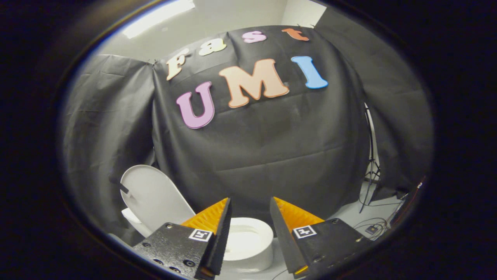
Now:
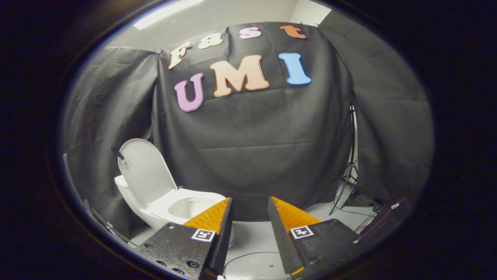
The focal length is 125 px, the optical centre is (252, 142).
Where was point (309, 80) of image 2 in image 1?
[326, 83]
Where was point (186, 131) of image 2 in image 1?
[198, 151]
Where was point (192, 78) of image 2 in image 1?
[197, 89]
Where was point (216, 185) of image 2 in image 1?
[246, 209]
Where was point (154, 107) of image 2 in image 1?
[155, 125]
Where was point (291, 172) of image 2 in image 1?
[324, 181]
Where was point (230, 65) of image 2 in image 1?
[242, 70]
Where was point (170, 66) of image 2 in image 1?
[168, 77]
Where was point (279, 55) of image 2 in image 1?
[292, 58]
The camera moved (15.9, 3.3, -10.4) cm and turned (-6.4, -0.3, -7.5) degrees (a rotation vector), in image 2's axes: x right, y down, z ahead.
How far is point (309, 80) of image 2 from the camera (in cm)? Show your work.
In image 1: (326, 83)
Lens distortion: too large to triangulate
Depth by eye ≈ 67.6 cm
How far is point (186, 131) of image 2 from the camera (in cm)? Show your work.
In image 1: (198, 151)
Lens distortion: too large to triangulate
Depth by eye ≈ 83.6 cm
